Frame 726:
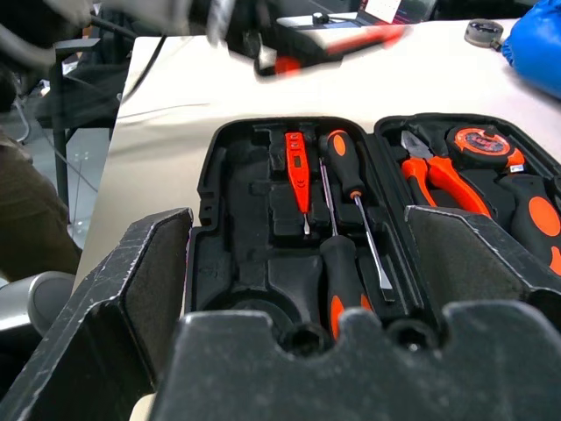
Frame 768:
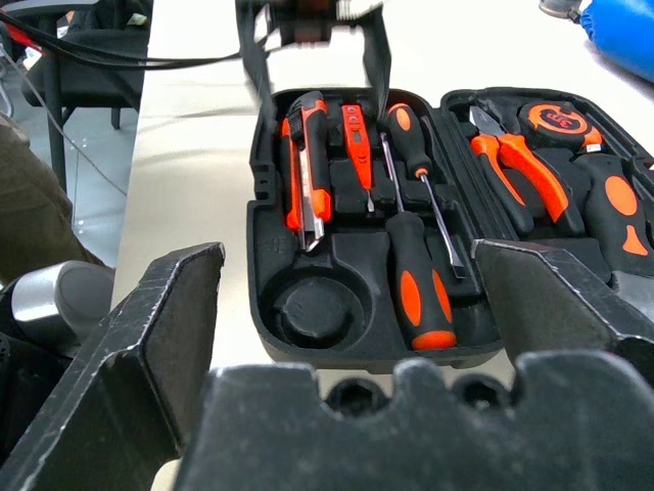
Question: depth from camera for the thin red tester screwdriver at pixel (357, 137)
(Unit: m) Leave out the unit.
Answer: 0.300

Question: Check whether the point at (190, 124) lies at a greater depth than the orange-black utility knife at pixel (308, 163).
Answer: yep

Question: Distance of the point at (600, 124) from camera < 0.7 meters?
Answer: yep

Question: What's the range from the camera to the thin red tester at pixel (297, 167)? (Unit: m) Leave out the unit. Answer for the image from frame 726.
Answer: 0.282

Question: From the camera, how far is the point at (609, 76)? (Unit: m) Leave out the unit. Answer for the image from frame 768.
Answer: 0.439

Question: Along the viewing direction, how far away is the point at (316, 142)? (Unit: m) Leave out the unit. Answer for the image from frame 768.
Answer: 0.280

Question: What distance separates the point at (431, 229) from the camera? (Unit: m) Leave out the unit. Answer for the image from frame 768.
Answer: 0.255

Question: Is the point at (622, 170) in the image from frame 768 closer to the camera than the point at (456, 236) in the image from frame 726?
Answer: nope

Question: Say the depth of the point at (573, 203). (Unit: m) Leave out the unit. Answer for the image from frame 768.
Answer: 0.258

